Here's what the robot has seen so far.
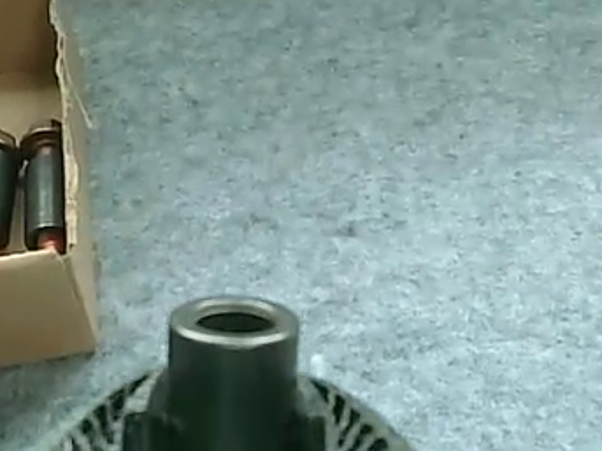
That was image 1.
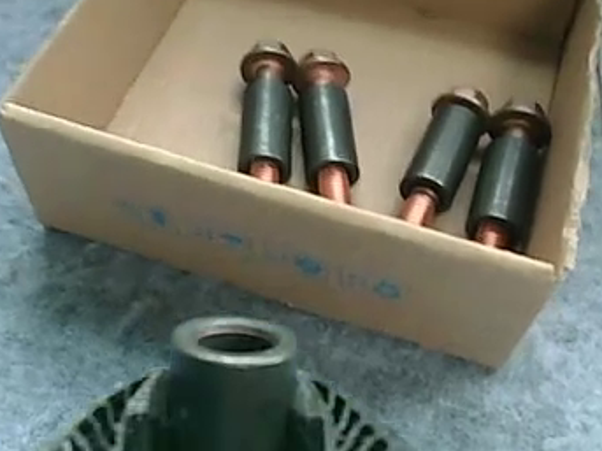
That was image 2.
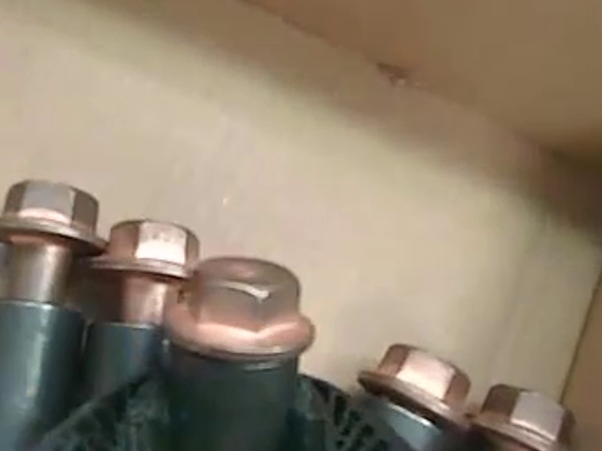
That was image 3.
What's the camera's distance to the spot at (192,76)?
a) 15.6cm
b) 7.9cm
a) 15.6cm
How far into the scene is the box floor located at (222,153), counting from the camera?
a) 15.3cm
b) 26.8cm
a) 15.3cm
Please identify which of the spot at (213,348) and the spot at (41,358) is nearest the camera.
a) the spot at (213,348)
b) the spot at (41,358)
a) the spot at (213,348)
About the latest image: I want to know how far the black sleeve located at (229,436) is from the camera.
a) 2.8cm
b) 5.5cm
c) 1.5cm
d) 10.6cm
d) 10.6cm
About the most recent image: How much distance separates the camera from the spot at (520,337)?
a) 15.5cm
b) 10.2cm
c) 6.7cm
a) 15.5cm
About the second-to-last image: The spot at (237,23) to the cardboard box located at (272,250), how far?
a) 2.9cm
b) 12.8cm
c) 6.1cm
b) 12.8cm
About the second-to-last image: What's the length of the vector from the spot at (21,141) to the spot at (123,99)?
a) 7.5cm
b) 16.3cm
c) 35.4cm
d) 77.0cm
a) 7.5cm
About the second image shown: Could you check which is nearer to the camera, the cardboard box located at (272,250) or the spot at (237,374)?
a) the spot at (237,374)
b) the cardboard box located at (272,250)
a) the spot at (237,374)
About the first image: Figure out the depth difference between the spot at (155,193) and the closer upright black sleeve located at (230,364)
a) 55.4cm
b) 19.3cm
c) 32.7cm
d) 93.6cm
b) 19.3cm
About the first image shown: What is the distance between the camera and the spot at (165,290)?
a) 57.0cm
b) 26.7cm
b) 26.7cm
